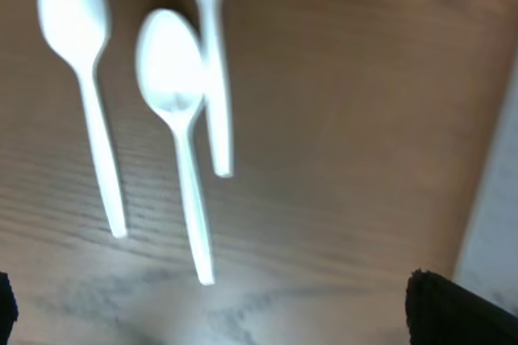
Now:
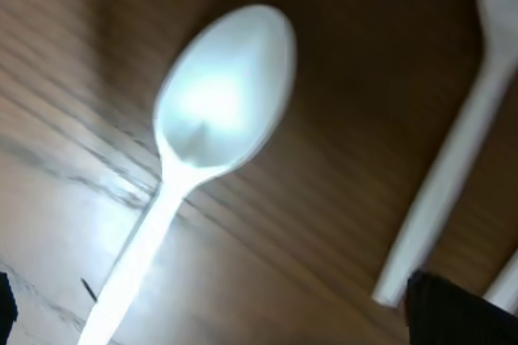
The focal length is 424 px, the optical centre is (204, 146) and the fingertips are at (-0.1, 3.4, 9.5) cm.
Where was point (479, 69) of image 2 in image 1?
[79, 83]
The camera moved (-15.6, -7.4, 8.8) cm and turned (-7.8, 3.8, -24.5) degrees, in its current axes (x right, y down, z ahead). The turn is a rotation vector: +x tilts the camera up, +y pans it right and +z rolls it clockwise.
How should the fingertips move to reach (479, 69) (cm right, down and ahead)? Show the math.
Match in image 1: (79, 83)
Lens distortion: small
Without the rotation = (79, 83) rotated by (7.8, -3.8, 24.5) degrees = (96, -34)
Disparity in x = 96 - 479 = -383 px
Pixels from centre = 96 - 204 = -108 px
Depth = (focal length * move right - pixels from centre * move ahead) / disparity = (424 * (-15.6) - (-108) * 8.8) / (-383) = (-6614.4 - (-950.4)) / (-383) = -5664 / (-383) = 14.8 cm
Right of the camera = (x - centre x) * depth / focal length = (479 - 204) * 14.8 / 424 = 9.6 cm
Down from the camera = (y - centre y) * depth / focal length = (69 - 146) * 14.8 / 424 = -2.7 cm
From the fingertips = (right, down, depth) - fingertips = (9.6, -2.7, 14.8) - (-0.1, 3.4, 9.5) = (9.7, -6.1, 5.3) cm
Between the fingers? no
